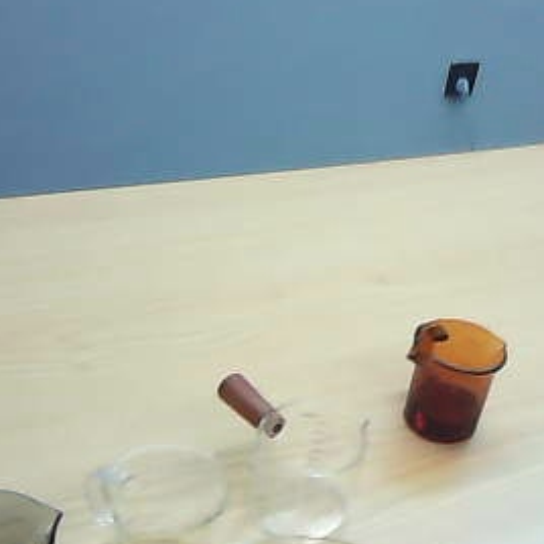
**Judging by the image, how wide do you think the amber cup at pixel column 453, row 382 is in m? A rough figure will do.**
Around 0.05 m.

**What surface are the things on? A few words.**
A pale wooden tabletop

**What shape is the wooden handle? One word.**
Cylindrical

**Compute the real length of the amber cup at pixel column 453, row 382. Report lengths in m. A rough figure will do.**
Around 0.08 m.

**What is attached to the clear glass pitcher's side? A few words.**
A brown wooden handle

